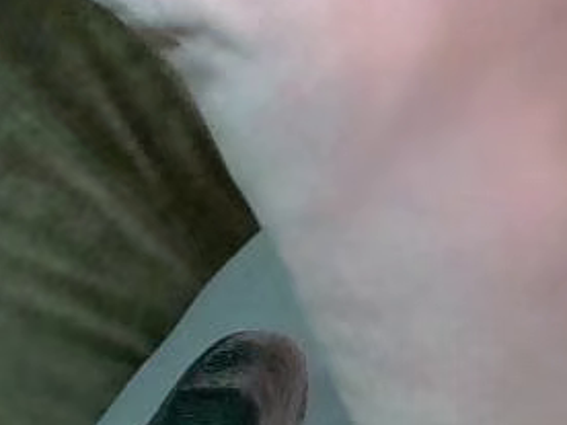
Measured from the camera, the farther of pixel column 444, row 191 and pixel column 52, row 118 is pixel column 52, row 118.
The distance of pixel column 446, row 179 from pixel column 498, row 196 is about 0.020 meters.
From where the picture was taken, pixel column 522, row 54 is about 0.303 meters away.
